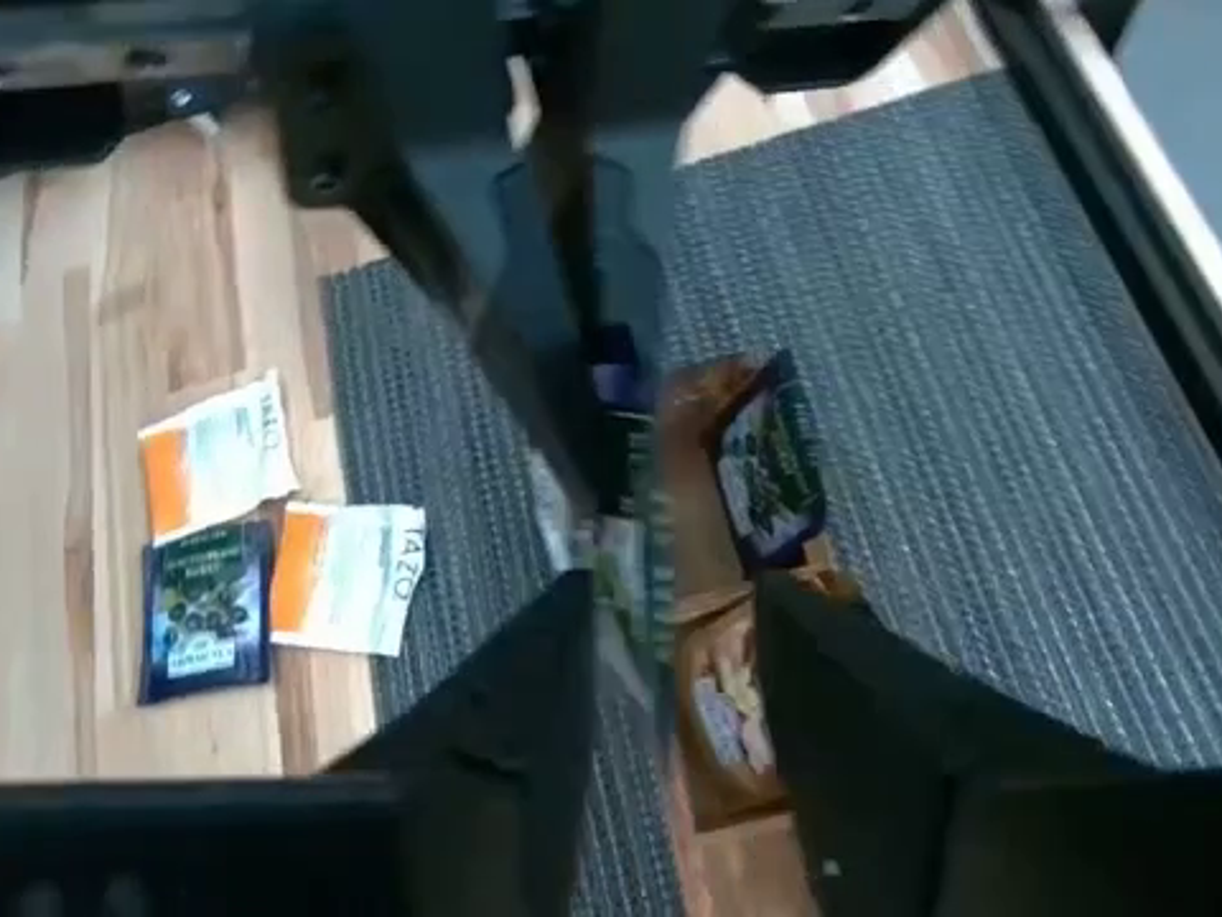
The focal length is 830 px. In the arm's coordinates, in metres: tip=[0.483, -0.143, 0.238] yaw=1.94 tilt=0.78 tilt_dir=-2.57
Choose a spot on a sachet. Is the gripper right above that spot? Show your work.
Sachet: at (614, 472)
Where the gripper would land: (690, 613)
Gap right in the image ≈ -0.010 m
Gap up in the image ≈ 0.021 m
Image right, in the arm's axes = (cos(yaw), sin(yaw)) = (cos(1.94), sin(1.94)) = (-0.361, 0.933)
Image up, in the arm's axes = (-sin(yaw), cos(yaw)) = (-0.933, -0.361)
Move = gap right × image right + gap up × image up = -0.010 × (-0.361, 0.933) + 0.021 × (-0.933, -0.361) = (-0.016, -0.017) m
Target = tip + move = (0.483, -0.143) + (-0.016, -0.017) = (0.467, -0.160) m
Distance to move = √((-0.016)² + (-0.017)²) = 0.023 m
Lined up (within 0.02 m)? 0.023 ≥ 0.02, so no
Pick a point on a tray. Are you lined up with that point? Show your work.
Tray: at (742, 551)
Where the gripper would land: (690, 613)
Gap right in the image ≈ 0.002 m
Gap up in the image ≈ 0.069 m
Image right, in the arm's axes = (cos(yaw), sin(yaw)) = (cos(1.94), sin(1.94)) = (-0.361, 0.933)
Image up, in the arm's axes = (-sin(yaw), cos(yaw)) = (-0.933, -0.361)
Move = gap right × image right + gap up × image up = 0.002 × (-0.361, 0.933) + 0.069 × (-0.933, -0.361) = (-0.065, -0.023) m
Target = tip + move = (0.483, -0.143) + (-0.065, -0.023) = (0.418, -0.166) m
Distance to move = √((-0.065)² + (-0.023)²) = 0.069 m
Lined up (within 0.02 m)? 0.069 ≥ 0.02, so no
